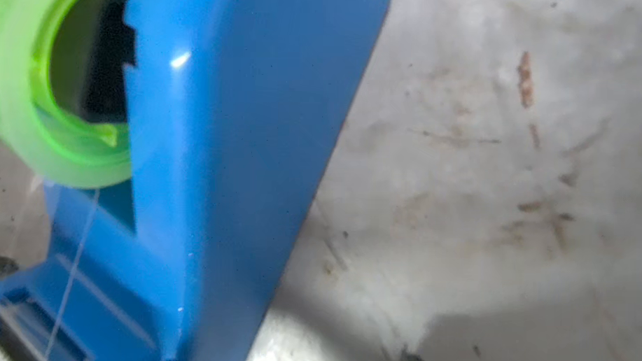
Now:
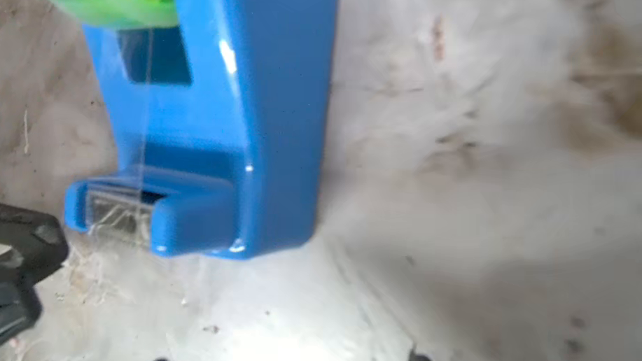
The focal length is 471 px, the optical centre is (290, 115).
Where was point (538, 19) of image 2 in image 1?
out of view
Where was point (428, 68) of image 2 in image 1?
[509, 115]
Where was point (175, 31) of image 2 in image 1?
moved
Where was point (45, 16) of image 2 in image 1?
hidden
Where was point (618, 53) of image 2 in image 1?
out of view
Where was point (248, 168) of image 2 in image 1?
moved
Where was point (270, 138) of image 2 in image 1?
moved
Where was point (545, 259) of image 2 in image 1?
out of view
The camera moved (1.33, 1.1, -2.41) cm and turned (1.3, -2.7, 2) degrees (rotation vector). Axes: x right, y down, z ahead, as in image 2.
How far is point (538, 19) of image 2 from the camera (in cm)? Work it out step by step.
Match in image 1: out of view, so can't triangulate
Estimated depth ≈ 9.9 cm
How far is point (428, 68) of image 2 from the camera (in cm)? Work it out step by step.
Match in image 1: (509, 115)
Lens distortion: small
Corrected for the turn = (509, 115) rotated by (-1.3, 2.7, -2) degrees = (537, 118)
Disparity in x = 537 - 428 = 109 px
Pixels from centre = 537 - 290 = 247 px
Depth = (focal length × move right - pixels from centre × move ahead) / disparity = (471 × 1.33 - 247 × (-2.41)) / 109 = (626.43 - (-595.27)) / 109 = 1221.7 / 109 = 11.2 cm
